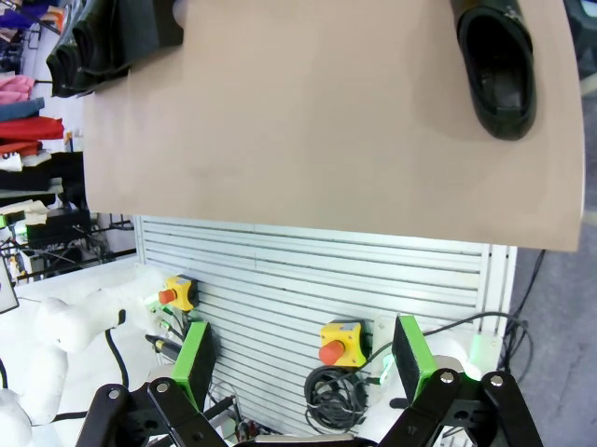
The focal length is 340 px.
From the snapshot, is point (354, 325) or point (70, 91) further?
point (70, 91)

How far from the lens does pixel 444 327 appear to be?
529 mm

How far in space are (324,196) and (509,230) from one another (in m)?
0.258

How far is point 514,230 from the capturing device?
35.1 centimetres

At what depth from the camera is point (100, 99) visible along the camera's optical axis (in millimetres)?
811

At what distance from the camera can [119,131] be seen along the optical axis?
76.2 centimetres

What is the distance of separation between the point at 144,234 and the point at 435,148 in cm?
92.3

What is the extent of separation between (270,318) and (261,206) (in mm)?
329

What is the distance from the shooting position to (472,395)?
0.097m

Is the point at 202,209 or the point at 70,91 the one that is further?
the point at 70,91

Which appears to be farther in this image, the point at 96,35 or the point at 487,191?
the point at 96,35

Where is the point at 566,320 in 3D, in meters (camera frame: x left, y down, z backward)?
(-1.032, 0.351, -0.982)

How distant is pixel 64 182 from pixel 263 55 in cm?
180.0

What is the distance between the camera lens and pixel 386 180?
431mm

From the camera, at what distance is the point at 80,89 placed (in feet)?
2.210

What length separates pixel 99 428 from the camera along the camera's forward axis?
3.04 inches

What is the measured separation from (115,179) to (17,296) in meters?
0.610

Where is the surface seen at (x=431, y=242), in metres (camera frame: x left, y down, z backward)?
(-0.223, 0.021, -0.543)

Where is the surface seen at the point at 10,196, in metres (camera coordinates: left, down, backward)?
(1.597, -0.183, -1.381)

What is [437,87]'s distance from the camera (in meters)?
0.369

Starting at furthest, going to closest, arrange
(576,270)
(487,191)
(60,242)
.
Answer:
1. (60,242)
2. (576,270)
3. (487,191)

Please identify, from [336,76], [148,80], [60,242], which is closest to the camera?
[336,76]

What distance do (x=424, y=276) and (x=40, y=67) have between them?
555.9 centimetres
